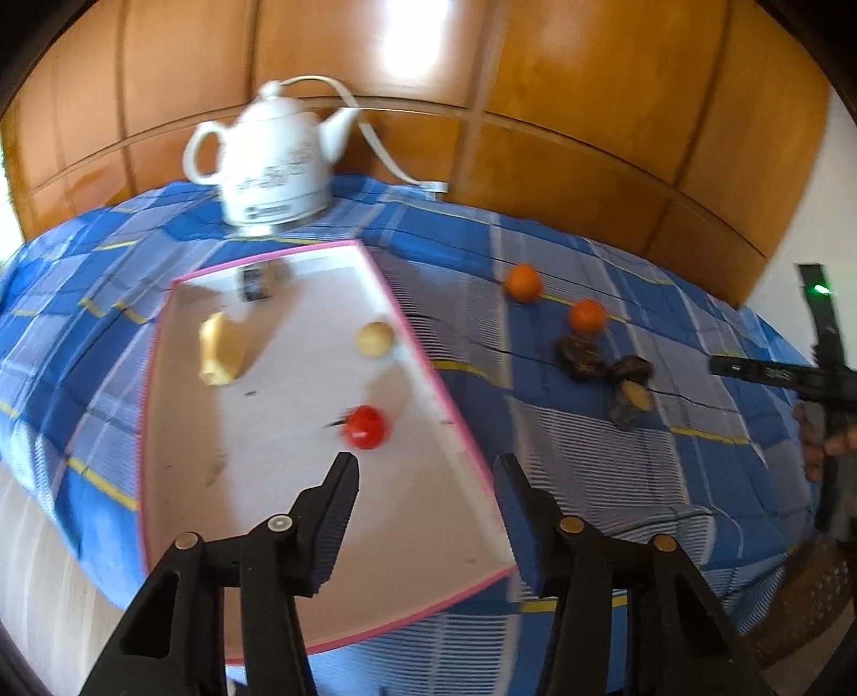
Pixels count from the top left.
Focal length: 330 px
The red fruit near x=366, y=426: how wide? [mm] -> about 24 mm
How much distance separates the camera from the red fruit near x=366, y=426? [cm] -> about 17.7 cm
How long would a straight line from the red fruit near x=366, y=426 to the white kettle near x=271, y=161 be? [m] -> about 0.319 m
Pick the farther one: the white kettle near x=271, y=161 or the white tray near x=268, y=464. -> the white kettle
